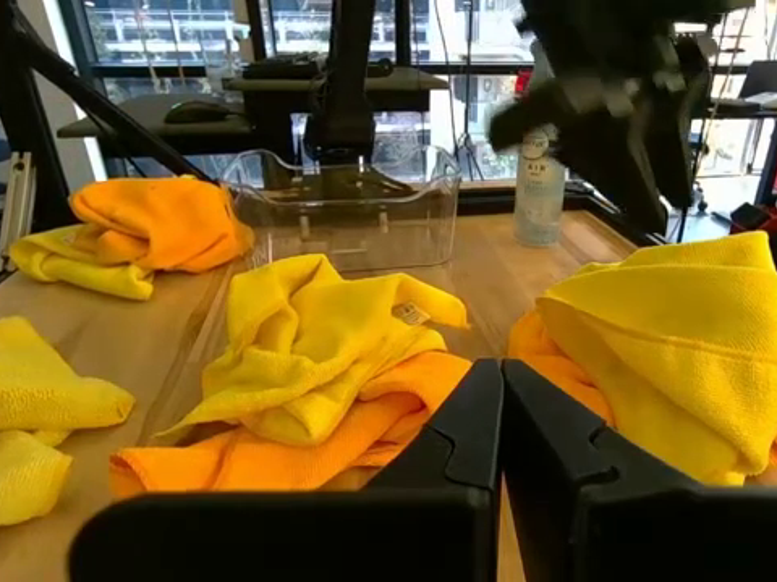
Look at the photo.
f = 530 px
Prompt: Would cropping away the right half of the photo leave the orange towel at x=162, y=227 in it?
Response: Yes.

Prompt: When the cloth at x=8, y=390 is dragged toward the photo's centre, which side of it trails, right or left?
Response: Left.

